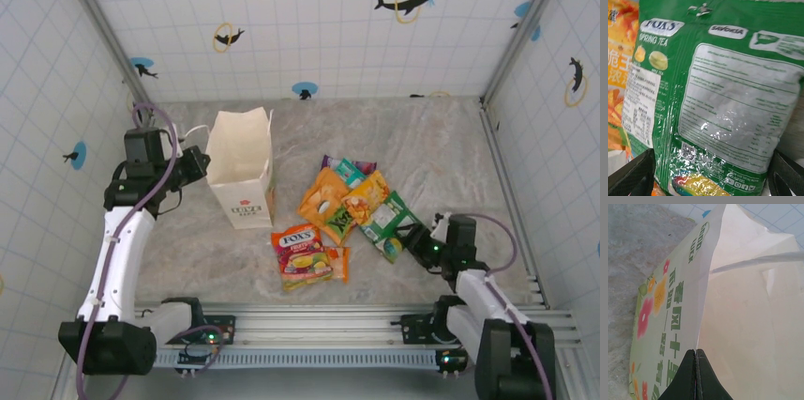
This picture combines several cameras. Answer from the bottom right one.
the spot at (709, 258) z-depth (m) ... 0.08
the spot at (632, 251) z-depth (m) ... 0.37
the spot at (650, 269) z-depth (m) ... 0.38
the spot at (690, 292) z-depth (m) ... 0.08
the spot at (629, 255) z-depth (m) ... 0.36
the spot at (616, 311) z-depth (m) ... 0.31
